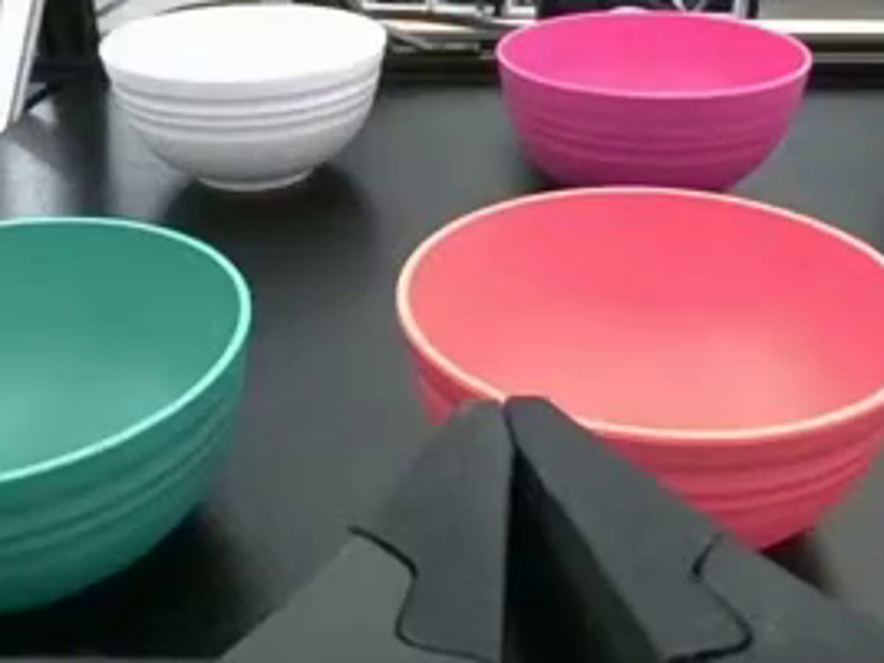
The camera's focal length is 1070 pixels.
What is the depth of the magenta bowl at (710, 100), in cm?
48.0
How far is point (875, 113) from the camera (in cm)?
64.5
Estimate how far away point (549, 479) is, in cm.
8.4
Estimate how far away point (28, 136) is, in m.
0.660
